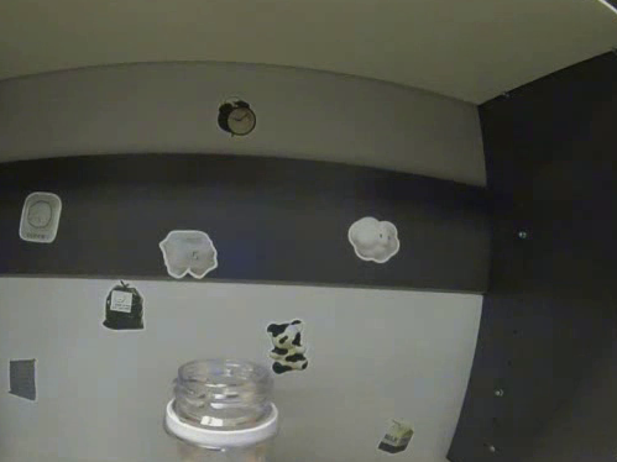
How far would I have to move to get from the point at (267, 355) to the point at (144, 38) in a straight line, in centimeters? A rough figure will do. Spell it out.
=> thirty-two centimetres
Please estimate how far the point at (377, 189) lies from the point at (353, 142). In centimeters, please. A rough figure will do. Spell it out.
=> five centimetres
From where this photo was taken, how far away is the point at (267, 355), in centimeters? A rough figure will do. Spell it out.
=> thirty centimetres
